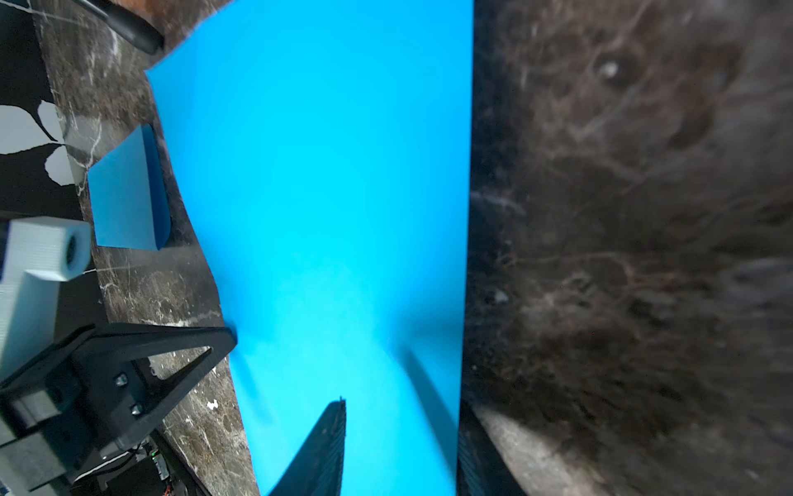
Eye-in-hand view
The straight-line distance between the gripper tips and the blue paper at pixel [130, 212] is 0.353 m.
